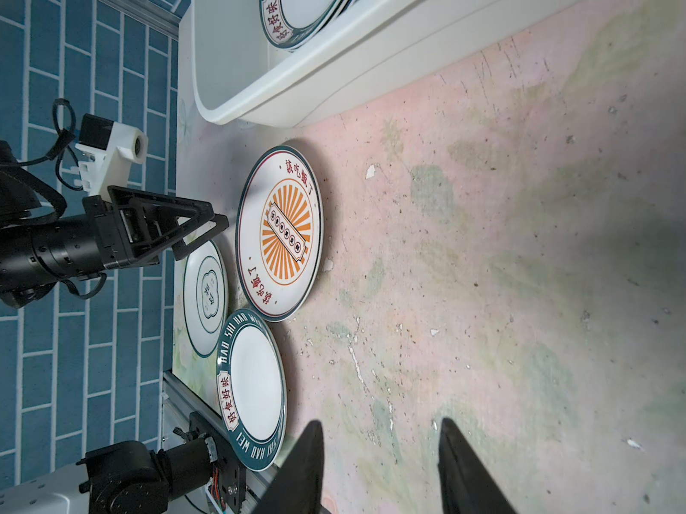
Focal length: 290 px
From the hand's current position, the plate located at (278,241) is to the left.
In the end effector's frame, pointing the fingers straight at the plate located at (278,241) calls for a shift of 111 millimeters left and 42 millimeters down.
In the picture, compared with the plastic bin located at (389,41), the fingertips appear lower.
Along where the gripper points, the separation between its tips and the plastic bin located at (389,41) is 136 millimeters.
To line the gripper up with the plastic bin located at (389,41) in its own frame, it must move 120 millimeters up.
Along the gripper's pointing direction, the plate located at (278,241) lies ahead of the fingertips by 252 millimeters.
